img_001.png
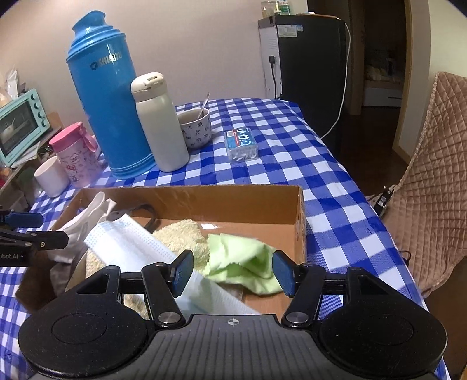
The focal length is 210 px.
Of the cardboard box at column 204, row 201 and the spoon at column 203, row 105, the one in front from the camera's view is the cardboard box.
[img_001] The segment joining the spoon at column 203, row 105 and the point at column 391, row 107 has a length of 3236 millimetres.
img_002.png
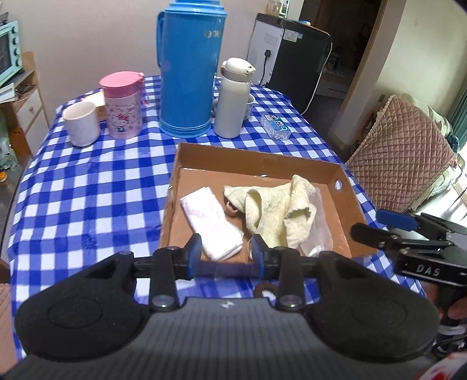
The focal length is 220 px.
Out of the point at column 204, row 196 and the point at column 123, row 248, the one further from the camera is the point at column 204, row 196.
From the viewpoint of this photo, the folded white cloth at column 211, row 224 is 331 millimetres away.
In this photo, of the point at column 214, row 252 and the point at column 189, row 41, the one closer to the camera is the point at column 214, row 252.
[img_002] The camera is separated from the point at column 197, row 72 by 395 millimetres.
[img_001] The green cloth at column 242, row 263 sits 193 millimetres from the camera.
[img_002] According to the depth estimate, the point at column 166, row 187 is 389 millimetres from the camera.
